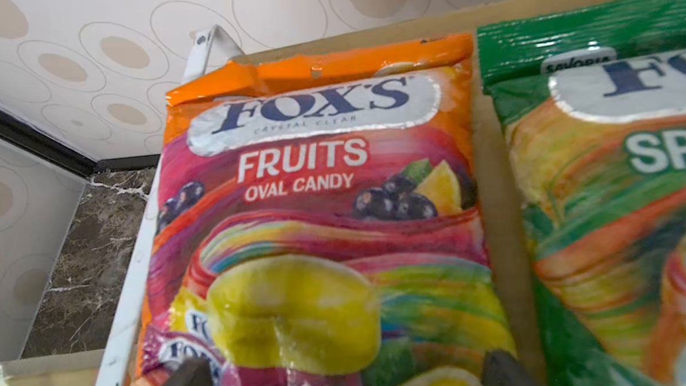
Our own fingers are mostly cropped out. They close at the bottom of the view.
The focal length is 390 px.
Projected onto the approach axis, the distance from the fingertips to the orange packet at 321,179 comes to 1.8 in.
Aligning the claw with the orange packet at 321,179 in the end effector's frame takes 0.3 in to the left and 0.9 in up.
